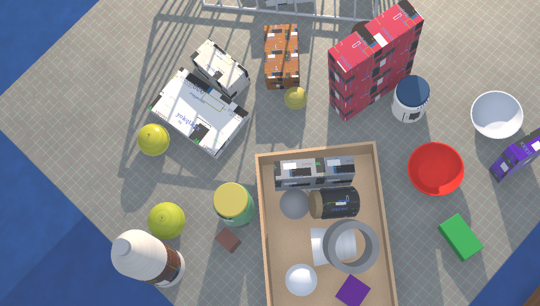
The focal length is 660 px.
Q: How much distance separates the camera from the box at pixel x=373, y=59, in m?
A: 1.25
Q: Measure how far the ball at pixel x=294, y=204 and the point at x=56, y=178 are from each other. Answer in m.
A: 0.57
Q: Tell me how far into the scene the point at x=56, y=178 sits, measured from the camera. Answer in m.
A: 1.53
